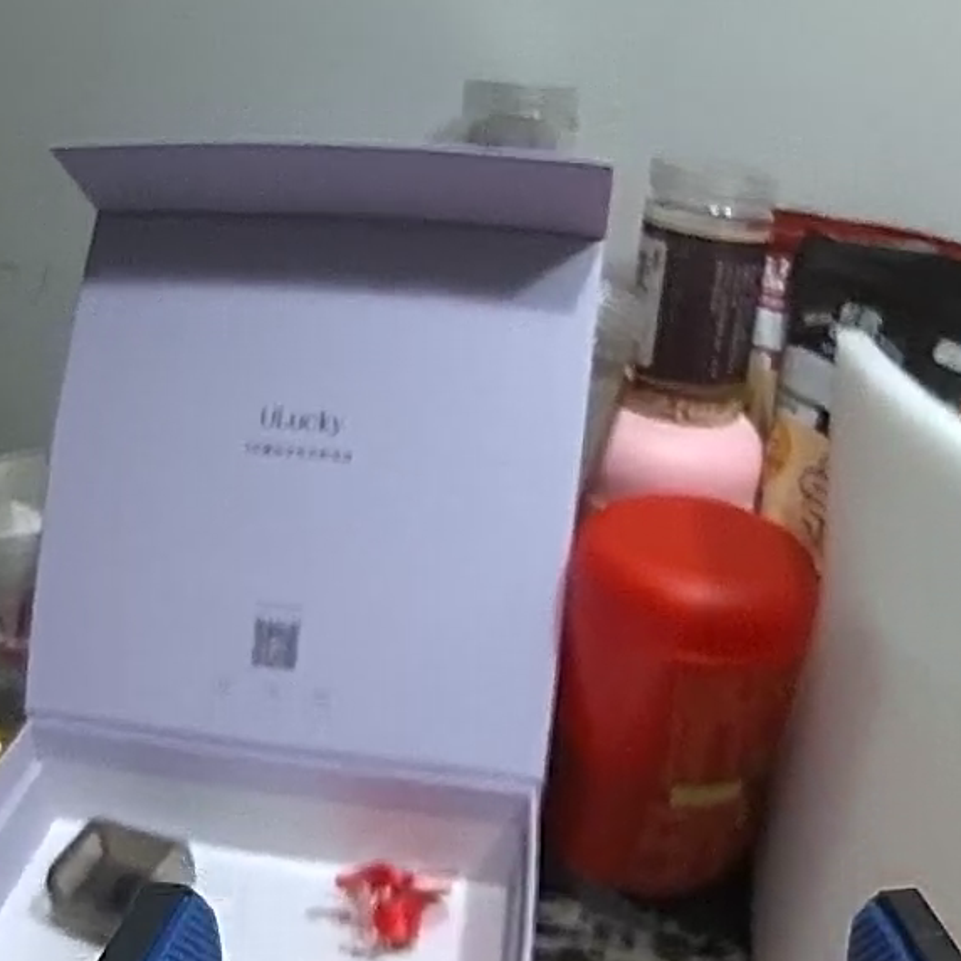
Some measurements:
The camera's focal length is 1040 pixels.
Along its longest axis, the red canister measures 6.6 inches.
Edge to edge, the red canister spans 3.5 inches.
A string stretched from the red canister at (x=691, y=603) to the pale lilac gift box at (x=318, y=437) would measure 6.3 inches.
